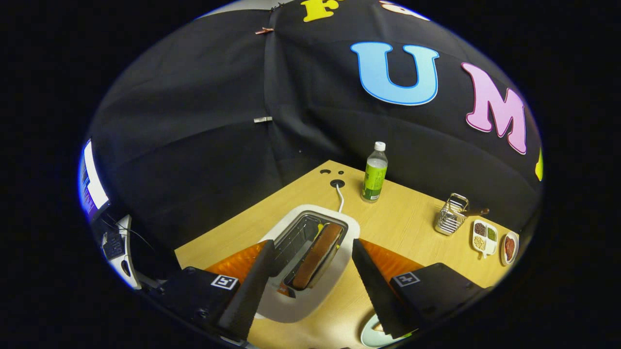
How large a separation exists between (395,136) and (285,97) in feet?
1.864

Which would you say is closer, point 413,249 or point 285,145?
point 413,249

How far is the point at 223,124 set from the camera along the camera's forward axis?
1.928 feet

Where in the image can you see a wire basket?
(451,214)

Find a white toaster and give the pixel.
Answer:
(297, 310)

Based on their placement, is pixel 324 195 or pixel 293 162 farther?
pixel 293 162

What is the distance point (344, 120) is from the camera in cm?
63.9

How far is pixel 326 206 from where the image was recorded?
0.497 meters

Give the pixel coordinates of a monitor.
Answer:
(92,186)

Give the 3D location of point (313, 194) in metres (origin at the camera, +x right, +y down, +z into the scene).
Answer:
(-0.003, 0.055, 0.557)

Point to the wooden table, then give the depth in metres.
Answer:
(402, 218), 0.433 metres

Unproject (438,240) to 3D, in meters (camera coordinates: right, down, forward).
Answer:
(0.365, 0.201, 0.329)

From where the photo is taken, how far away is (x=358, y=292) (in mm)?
245

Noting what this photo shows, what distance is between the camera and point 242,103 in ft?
1.996

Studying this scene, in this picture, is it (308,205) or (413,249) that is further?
(413,249)

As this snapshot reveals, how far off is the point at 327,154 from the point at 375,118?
326 mm

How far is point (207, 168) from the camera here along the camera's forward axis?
2.001ft

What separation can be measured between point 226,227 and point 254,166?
1.610 ft

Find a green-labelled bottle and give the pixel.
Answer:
[374,173]

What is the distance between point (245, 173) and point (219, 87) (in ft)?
1.704

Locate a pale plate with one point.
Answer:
(371, 334)

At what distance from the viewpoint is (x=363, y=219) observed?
1.448ft

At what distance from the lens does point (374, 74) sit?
432 mm
